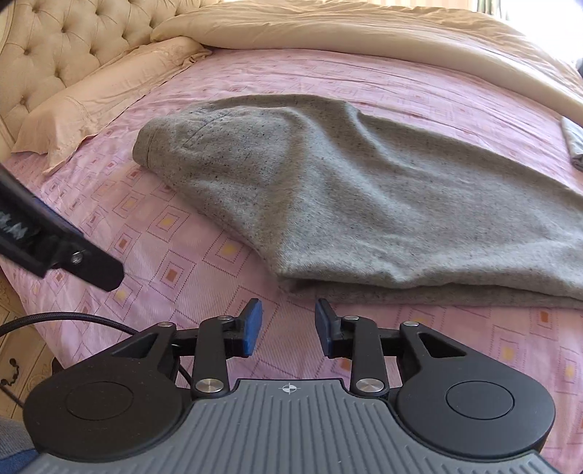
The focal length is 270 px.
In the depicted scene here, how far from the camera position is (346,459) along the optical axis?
36 millimetres

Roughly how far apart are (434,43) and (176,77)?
2.318 ft

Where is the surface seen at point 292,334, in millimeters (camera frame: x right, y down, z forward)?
(3, 62, 179)

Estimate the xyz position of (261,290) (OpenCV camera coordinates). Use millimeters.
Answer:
(-21, 36, 205)

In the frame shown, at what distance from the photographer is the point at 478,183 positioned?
0.241m

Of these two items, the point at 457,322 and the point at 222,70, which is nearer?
the point at 457,322

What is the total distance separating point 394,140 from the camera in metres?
0.278

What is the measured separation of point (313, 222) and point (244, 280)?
71 millimetres

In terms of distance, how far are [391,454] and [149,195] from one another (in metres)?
0.330

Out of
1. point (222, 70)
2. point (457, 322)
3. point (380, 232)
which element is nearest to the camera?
point (457, 322)

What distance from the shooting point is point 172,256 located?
234mm

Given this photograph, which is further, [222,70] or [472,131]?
[222,70]

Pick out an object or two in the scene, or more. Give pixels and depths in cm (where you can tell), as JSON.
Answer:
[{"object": "tufted headboard", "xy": [54, 47]}, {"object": "beige pillow", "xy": [94, 109], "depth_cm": 47.6}]

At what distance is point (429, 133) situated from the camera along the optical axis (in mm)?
272

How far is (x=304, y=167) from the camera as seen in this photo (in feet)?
0.797

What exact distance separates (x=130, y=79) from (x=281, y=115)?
0.571m

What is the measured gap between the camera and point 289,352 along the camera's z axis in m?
0.172

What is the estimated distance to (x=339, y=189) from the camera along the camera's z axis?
9.32 inches
